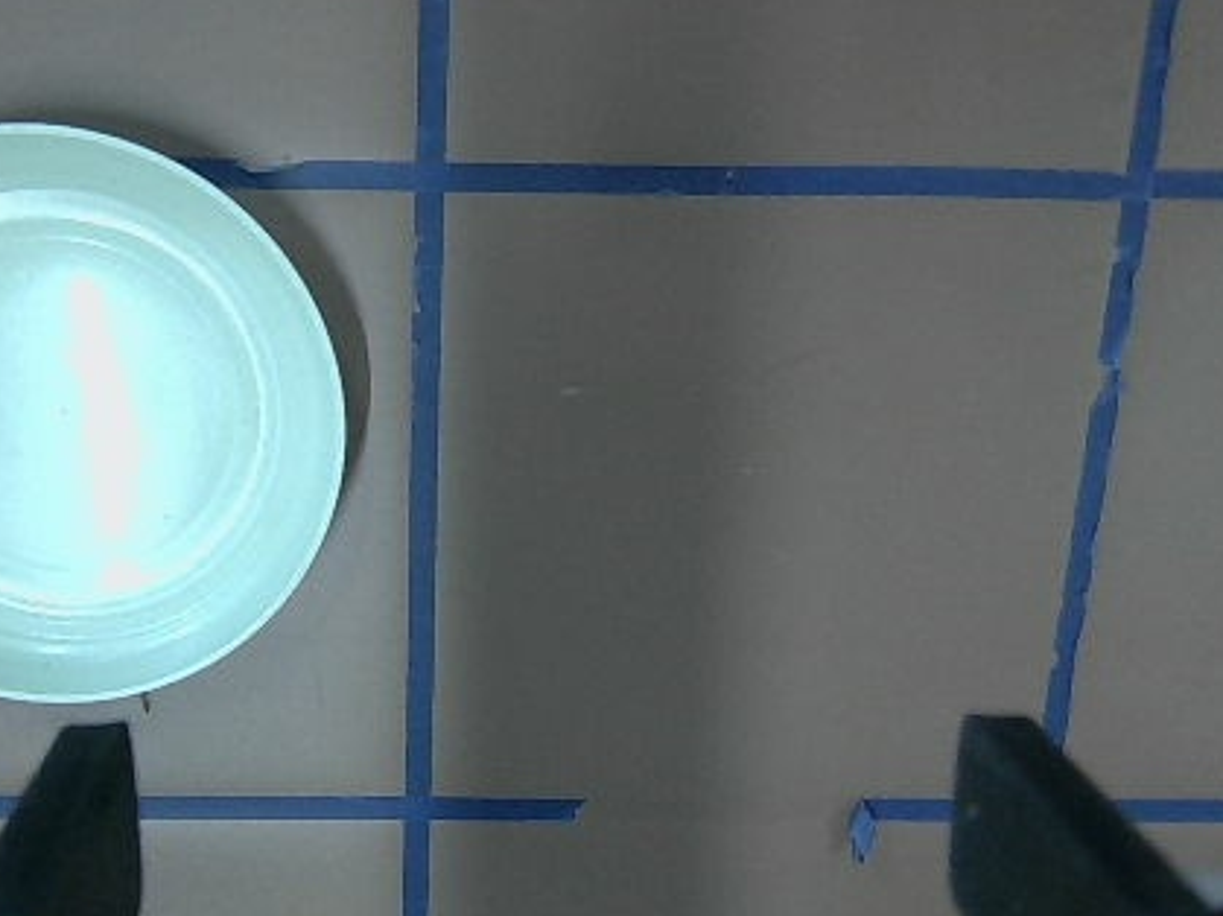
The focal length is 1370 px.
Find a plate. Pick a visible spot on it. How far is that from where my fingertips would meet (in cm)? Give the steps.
Where the fingertips would meet: at (542, 755), depth ≈ 15.9 cm
Plate: at (42, 392), depth ≈ 46.8 cm
Ahead = object depth - fingertip depth = 46.8 - 15.9 = 30.9 cm
Right of the fingertips ≈ -14.9 cm
Down from the fingertips ≈ -4.9 cm
Straight-line distance = √(ahead² + right² + down²) = √(30.9² + (-14.9)² + (-4.9)²) = 34.7 cm
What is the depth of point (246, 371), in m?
0.47
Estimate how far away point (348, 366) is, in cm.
47.3
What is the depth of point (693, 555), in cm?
49.3
